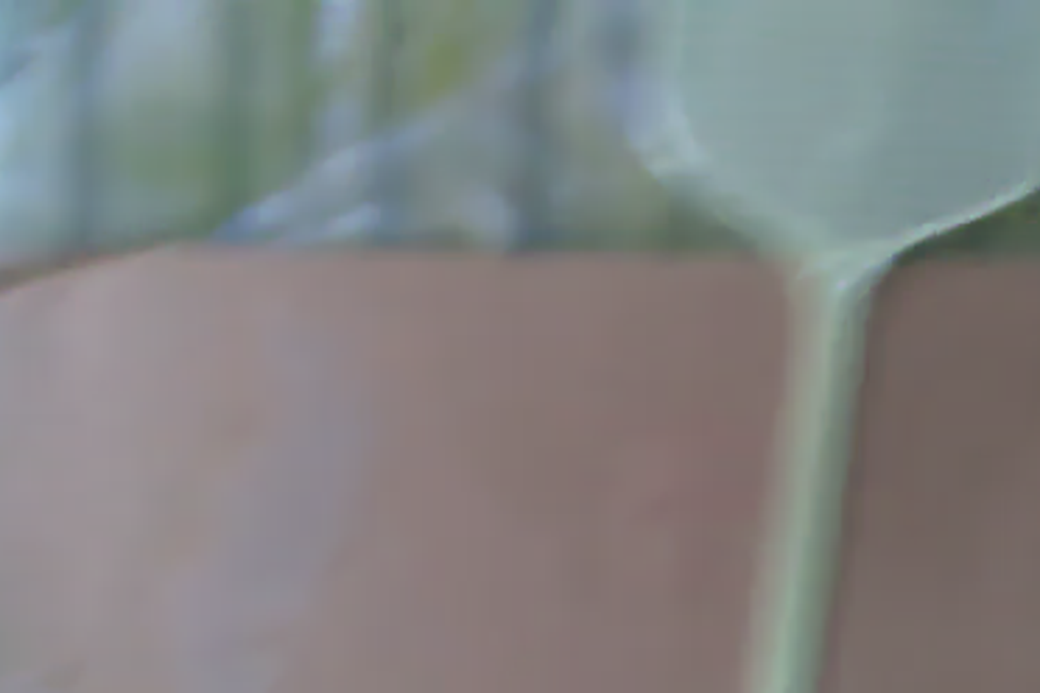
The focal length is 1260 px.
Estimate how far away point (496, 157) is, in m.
0.30
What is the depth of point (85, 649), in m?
0.31
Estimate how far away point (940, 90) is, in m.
0.30
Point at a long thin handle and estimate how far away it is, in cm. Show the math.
Pixel: (831, 292)
Edges: (765, 543), (837, 553)
Size in the image = √((837 − 765)² + (553 − 543)²) = 73 px
Actual size ≈ 1.7 cm
Distance = focal length × actual size ÷ size in the image = 1260 × 1.7 ÷ 73 = 29.3 cm
